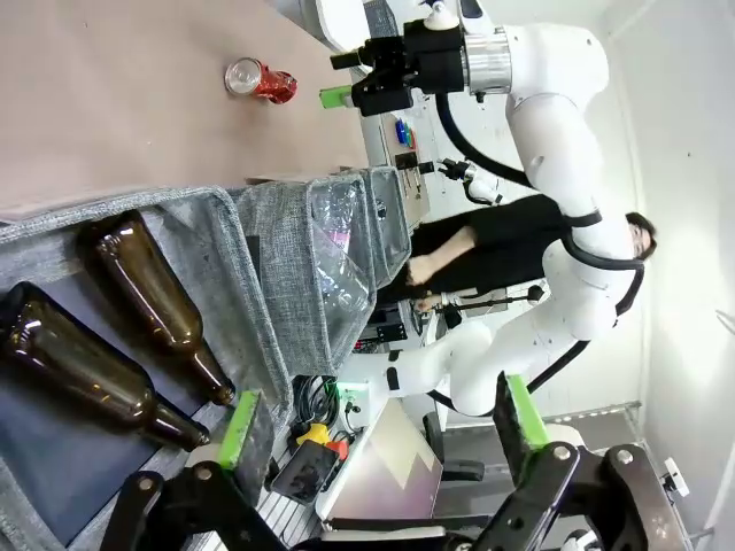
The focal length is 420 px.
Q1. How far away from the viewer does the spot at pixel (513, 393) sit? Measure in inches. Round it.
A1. ~5 inches

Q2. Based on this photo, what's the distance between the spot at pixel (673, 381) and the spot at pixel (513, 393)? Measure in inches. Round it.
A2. ~145 inches

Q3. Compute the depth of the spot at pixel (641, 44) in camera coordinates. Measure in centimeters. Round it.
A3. ~206 centimeters

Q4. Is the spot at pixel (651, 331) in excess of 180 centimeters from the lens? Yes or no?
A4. Yes

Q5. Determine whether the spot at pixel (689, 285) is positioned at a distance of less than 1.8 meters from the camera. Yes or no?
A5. No

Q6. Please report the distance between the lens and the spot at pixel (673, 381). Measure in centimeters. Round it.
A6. ~271 centimeters

